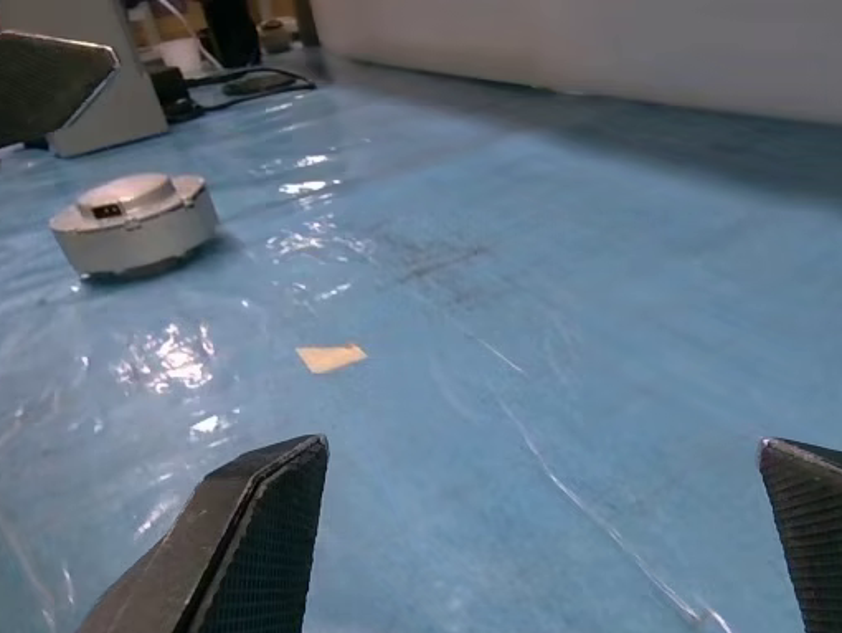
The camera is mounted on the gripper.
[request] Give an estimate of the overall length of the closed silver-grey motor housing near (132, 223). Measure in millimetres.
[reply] About 90 mm.
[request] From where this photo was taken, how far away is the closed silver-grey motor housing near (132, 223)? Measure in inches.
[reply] About 14.6 in.
